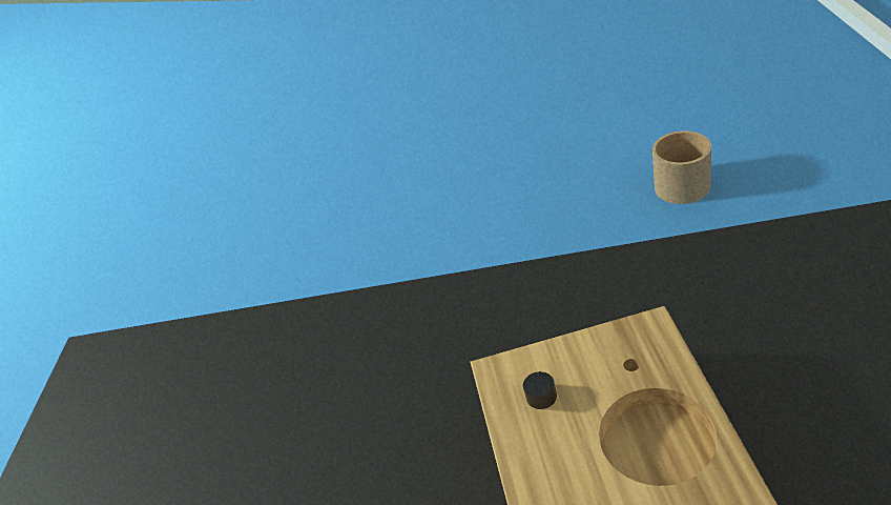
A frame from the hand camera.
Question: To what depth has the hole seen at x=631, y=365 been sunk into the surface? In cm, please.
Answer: 0.6

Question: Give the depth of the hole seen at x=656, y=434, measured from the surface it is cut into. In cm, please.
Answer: 1.1

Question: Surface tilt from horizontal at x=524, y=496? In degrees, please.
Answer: 0

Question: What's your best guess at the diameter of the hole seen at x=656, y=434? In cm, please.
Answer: 4.4

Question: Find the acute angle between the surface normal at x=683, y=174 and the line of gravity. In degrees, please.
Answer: 90

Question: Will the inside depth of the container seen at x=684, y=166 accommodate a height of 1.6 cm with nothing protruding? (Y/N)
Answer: Y

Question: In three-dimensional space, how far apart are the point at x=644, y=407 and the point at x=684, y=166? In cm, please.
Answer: 16.2

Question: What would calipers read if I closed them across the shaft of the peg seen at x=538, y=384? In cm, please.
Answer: 1.3

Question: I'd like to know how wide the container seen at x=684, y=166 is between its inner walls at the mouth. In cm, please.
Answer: 2.9

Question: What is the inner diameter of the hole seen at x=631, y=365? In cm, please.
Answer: 0.7

